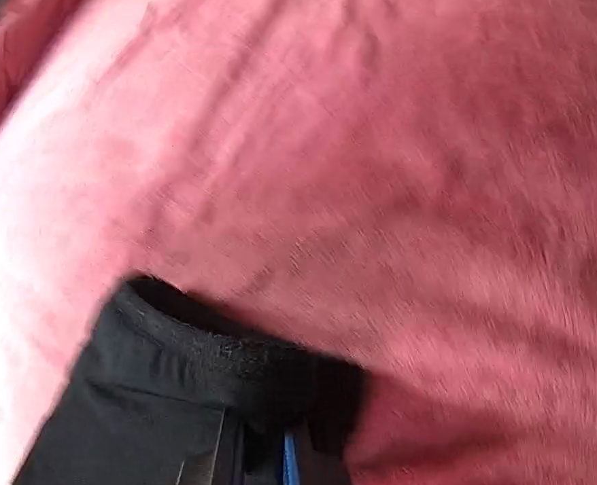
How far into the scene is the spot at (421, 250), counting from the camera?
a) 156 mm
b) 231 mm
-> a) 156 mm
Which is the far one, the spot at (260, 195) or the spot at (330, 43)?
a) the spot at (260, 195)
b) the spot at (330, 43)
-> b) the spot at (330, 43)
Which is farther out, the spot at (224, 315) or the spot at (481, 246)?
a) the spot at (224, 315)
b) the spot at (481, 246)
-> a) the spot at (224, 315)
